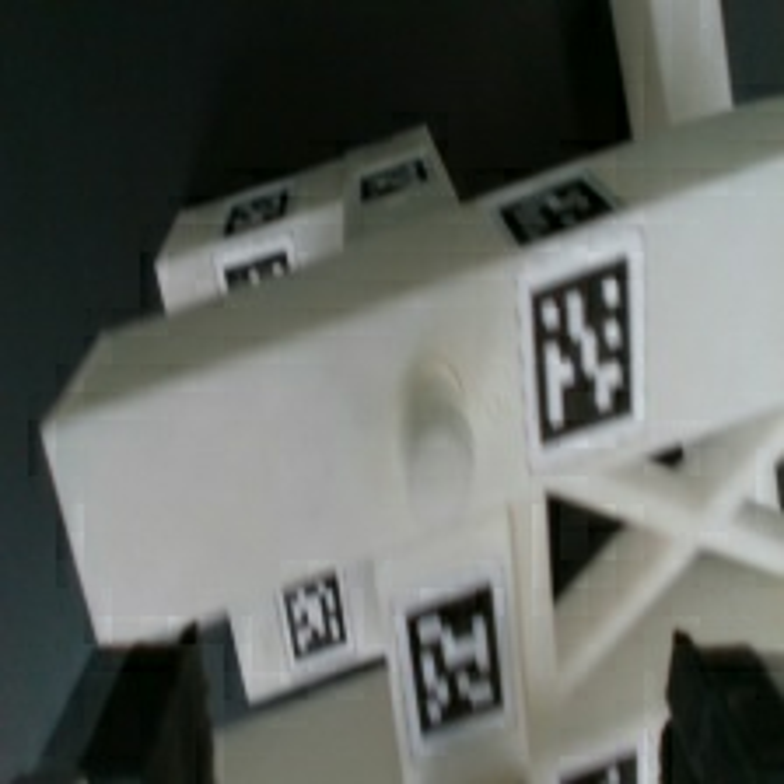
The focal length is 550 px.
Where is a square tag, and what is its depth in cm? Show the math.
Pixel: (582, 309)
Endpoints: (523, 346), (642, 346)
Apparent size = 642 − 523 = 119 px
True size ≈ 2.5 cm
Distance = focal length × true size / apparent size = 550 × 2.5 / 119 = 11.6 cm
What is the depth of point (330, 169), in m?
0.191
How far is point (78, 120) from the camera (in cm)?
18.9
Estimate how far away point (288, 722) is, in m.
0.157
